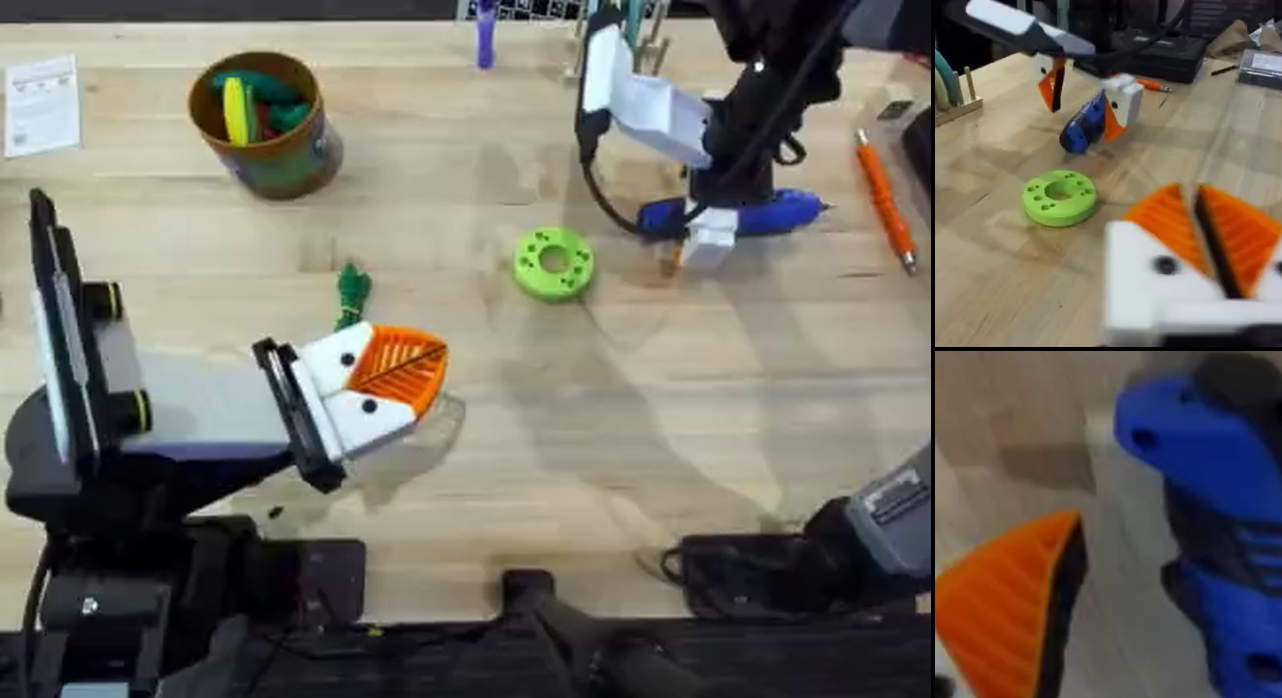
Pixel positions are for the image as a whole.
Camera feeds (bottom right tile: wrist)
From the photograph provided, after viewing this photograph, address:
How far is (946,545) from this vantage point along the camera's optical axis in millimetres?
241

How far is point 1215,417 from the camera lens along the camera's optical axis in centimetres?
19.1

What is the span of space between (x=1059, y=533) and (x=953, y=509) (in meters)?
0.049

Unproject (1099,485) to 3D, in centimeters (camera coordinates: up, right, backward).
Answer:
(1.2, -0.2, -22.5)

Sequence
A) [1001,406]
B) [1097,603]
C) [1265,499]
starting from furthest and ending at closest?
[1097,603]
[1001,406]
[1265,499]

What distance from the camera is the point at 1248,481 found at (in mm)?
191

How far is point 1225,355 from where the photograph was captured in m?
0.191

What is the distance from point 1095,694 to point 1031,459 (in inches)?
4.20

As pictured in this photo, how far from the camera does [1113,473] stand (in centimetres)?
22.1

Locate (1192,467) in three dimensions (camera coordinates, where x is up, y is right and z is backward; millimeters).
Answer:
(15, 23, -194)

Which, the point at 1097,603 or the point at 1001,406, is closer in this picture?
the point at 1001,406

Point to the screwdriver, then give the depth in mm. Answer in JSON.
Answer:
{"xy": [1251, 587], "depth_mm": 202}

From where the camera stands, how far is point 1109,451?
8.54 inches

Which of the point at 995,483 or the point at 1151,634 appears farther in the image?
the point at 1151,634

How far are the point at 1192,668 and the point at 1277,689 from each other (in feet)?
0.202

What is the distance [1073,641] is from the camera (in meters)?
0.266

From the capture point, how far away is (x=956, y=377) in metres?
0.205

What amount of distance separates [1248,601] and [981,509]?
0.086 metres
